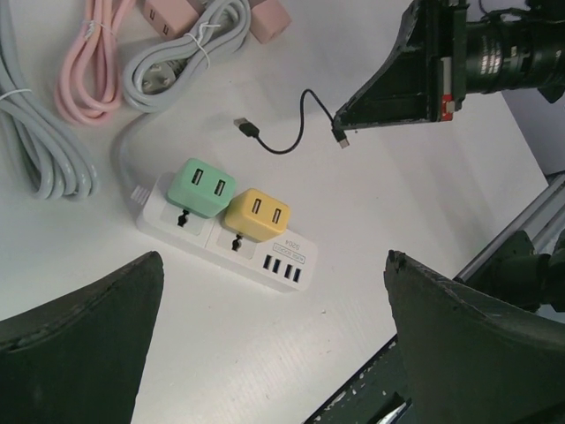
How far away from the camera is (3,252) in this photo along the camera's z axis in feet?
0.867

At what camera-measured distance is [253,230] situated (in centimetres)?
29.9

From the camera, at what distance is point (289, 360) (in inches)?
13.74

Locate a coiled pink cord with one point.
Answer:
(89, 76)

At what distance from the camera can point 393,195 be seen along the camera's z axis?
1.527ft

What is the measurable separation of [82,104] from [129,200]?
3.35 inches

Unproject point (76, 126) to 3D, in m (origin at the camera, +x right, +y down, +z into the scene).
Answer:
(-0.170, -0.070, 0.308)

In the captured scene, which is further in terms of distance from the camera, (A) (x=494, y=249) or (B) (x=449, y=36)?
(A) (x=494, y=249)

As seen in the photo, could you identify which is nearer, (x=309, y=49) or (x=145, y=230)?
(x=145, y=230)

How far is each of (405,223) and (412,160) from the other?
0.092m

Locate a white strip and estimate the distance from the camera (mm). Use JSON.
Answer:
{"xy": [211, 240], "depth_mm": 310}

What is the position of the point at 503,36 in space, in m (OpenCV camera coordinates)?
(0.174, -0.138, 0.298)

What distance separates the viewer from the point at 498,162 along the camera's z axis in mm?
595

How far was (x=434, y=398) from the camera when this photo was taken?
10.3 centimetres

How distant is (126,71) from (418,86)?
0.240 metres

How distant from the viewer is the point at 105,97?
30.9 centimetres

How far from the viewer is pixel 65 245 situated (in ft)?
0.933

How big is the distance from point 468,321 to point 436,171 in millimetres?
470

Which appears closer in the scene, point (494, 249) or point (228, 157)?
point (228, 157)
